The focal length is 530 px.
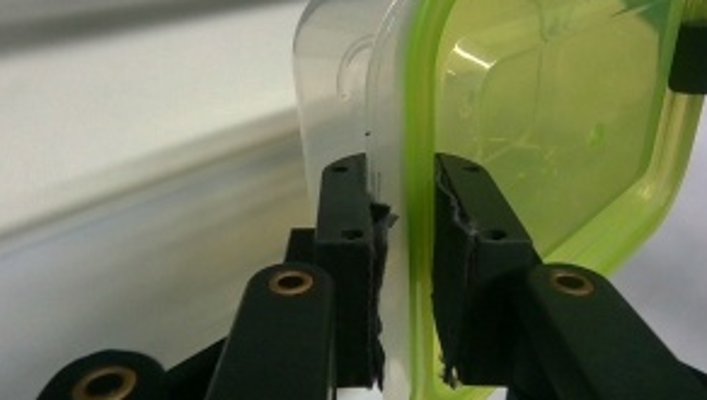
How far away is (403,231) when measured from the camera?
9.7 cm

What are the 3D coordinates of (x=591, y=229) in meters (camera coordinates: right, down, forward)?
(0.088, 0.011, 0.194)

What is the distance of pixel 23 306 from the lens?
174mm

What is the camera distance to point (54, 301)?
17.8 cm

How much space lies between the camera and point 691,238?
1.045 ft

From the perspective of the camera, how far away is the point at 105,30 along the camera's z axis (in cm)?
23.1

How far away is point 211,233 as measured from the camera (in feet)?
0.70

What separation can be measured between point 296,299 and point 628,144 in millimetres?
170

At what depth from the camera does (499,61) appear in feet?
0.49

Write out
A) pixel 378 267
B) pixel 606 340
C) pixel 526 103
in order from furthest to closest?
pixel 526 103 > pixel 378 267 > pixel 606 340

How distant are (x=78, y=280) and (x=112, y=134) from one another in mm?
57

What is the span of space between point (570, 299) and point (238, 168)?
18.5 cm

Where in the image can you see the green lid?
(550, 76)

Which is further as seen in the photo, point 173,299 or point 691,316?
point 691,316

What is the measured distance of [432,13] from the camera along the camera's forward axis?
88 millimetres

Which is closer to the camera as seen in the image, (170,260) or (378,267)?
(378,267)

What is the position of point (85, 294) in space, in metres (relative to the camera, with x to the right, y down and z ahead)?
(-0.093, 0.033, 0.183)

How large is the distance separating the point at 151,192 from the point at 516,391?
6.69 inches
